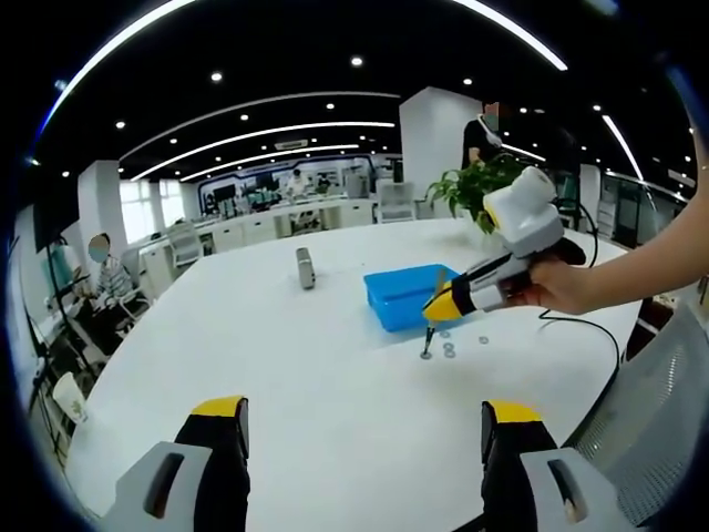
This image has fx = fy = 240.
**Question:** Camera distance of the container at (404,293)? A rough figure will do.
**Answer:** 45cm.

**Question:** Looking at this photo, is pixel (455,165) or the washers at (449,353) farther from where the picture was taken?
**Answer:** Pixel (455,165).

**Question:** What distance is there between the washers at (449,353) and the container at (404,293)? A rough figure will do.
**Answer:** 18cm.

**Question:** Where along the depth axis is pixel (404,176), counting from the camera? A rough figure will do.
**Answer:** 361cm.

**Question:** Tell me which of pixel (202,319) and pixel (186,335) is more distant from the lens.
**Answer:** Pixel (202,319).

**Question:** From where the camera stands, is pixel (294,318) or pixel (342,453) closer?
**Answer:** Pixel (342,453).

